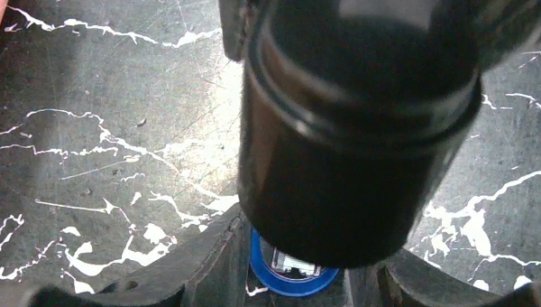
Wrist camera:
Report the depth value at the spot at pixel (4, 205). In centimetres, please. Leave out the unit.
15.3
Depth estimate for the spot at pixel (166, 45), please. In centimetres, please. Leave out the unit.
16.0
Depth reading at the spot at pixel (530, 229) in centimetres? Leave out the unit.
15.5
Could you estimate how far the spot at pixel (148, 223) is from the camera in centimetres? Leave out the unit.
15.3
